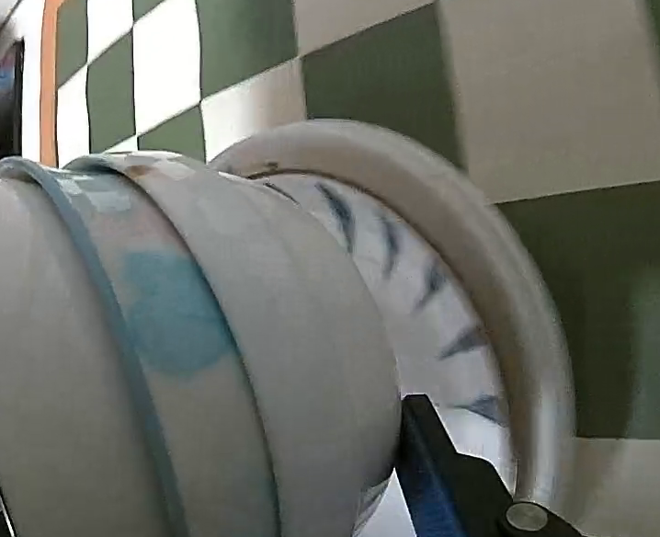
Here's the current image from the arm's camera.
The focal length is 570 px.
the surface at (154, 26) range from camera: 12.6 inches.
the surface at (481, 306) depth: 6.0 inches.
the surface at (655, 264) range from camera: 5.9 inches.
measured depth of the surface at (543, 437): 5.5 inches.
